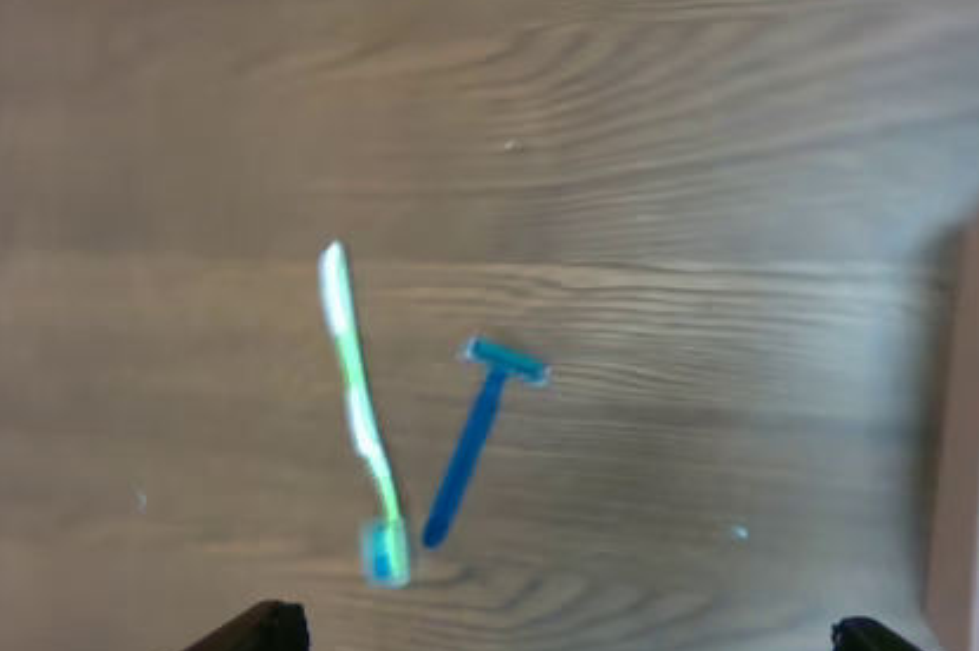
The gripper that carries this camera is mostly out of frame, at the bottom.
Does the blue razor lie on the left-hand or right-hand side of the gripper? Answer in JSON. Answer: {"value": "left"}
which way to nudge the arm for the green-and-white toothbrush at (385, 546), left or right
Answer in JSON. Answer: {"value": "left"}
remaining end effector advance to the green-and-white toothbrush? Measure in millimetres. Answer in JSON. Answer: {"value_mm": 264}
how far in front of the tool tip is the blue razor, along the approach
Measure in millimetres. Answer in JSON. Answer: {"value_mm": 290}
